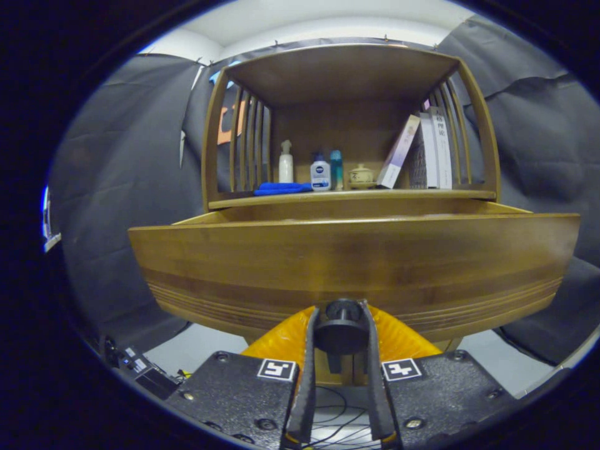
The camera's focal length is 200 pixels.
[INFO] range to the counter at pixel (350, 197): 29.3cm.
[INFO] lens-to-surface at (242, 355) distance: 7.1cm.
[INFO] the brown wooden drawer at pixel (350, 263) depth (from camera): 13.2cm.
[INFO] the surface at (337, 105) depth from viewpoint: 56.1cm.
